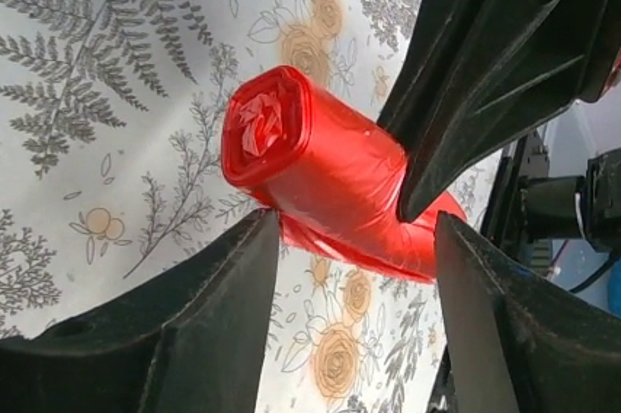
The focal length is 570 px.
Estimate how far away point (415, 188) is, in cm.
17.5
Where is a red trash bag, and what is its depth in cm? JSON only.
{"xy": [300, 149], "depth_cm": 13.1}
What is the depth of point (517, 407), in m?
0.071
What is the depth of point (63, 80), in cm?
21.4
